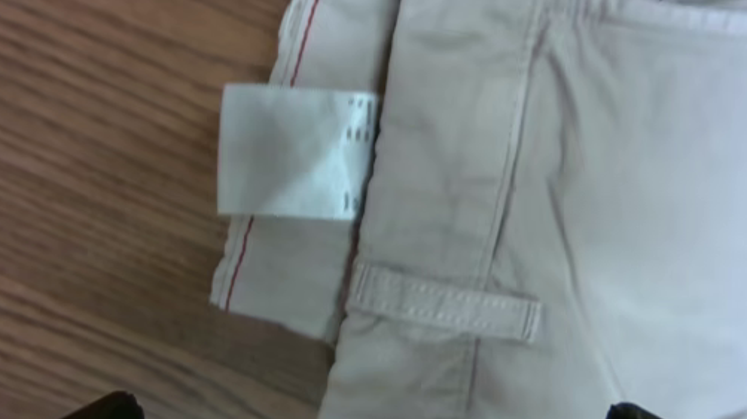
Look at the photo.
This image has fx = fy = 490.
Is the white care label at <299, 131> small enough across to fit a 0.14 m opening? Write 1 for yes and 0 for no.
1

How far from the camera would you say the beige shorts at <600, 266> is?
It's about 0.190 m away.

